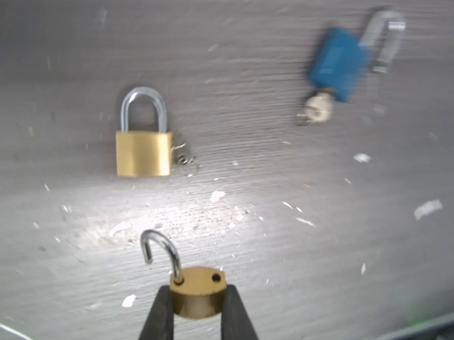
Hey, the place where the bigger brass lock located at (143, 152) is: how would the blue lock located at (337, 66) have to move to get there, in the camera's left/right, up/down and forward/back? Use mm. Count right and down and forward as positive. Return JSON. Answer: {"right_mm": -132, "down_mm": 57, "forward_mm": -12}
To drag the small brass lock located at (196, 286) across to the bigger brass lock located at (143, 152), does it go up or down in the image? Return JSON. Answer: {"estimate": "up"}
Compared with 21 mm, is the bigger brass lock located at (143, 152) narrower? Return JSON. Answer: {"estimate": false}
What horizontal direction, left or right, takes the blue lock located at (337, 66) to the small brass lock located at (196, 286) in this picture? Return JSON. Answer: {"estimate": "left"}
To get the blue lock located at (337, 66) over to the small brass lock located at (196, 286), would it have to move closer to the camera or farther from the camera? Return JSON. Answer: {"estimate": "closer"}
